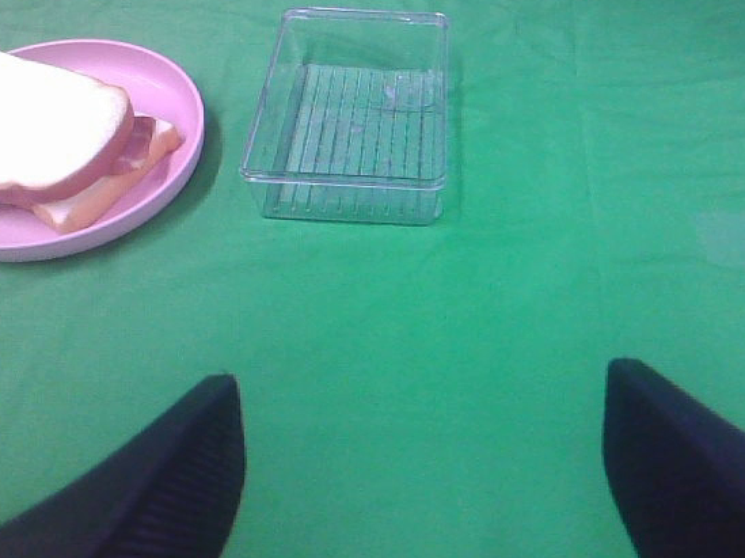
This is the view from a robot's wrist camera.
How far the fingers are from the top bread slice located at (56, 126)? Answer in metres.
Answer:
about 0.409 m
